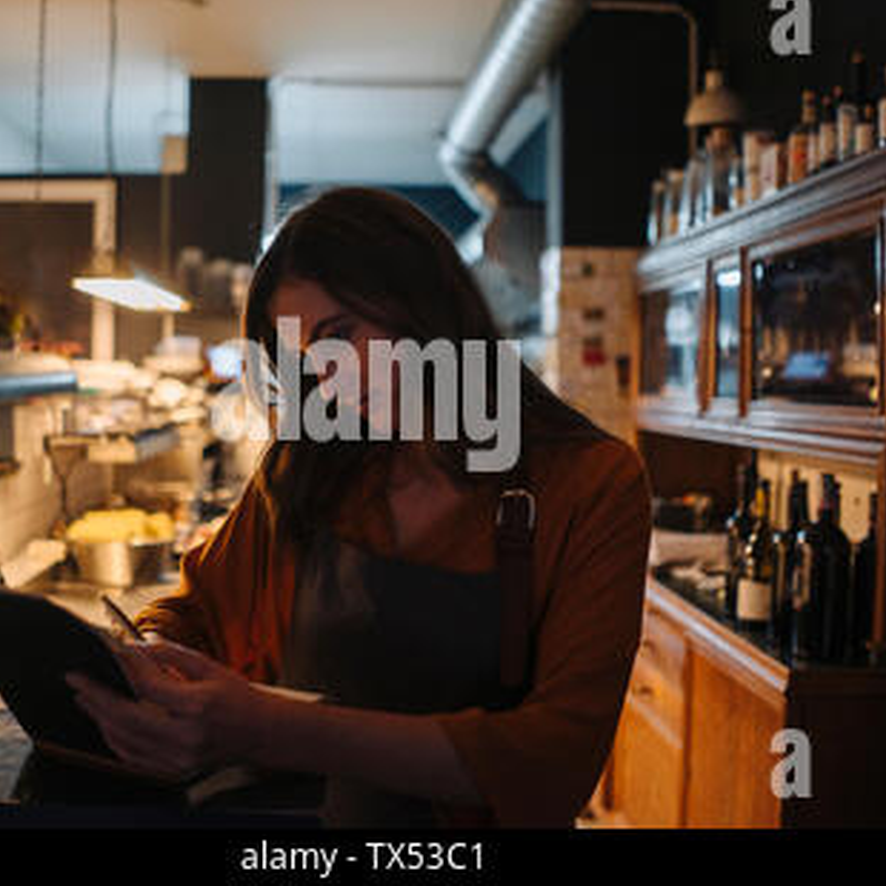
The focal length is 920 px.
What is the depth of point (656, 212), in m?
3.689
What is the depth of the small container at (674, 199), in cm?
351.2
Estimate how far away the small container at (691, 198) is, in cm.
330.6
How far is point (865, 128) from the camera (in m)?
2.201
